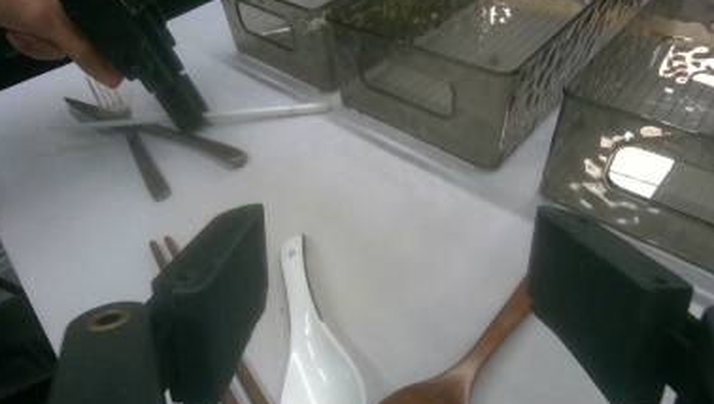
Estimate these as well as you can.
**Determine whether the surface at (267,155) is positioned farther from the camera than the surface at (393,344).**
yes

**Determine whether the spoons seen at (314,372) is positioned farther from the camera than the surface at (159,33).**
no

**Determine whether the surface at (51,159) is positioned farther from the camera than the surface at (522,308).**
yes

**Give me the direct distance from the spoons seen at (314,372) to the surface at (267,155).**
18.2 centimetres

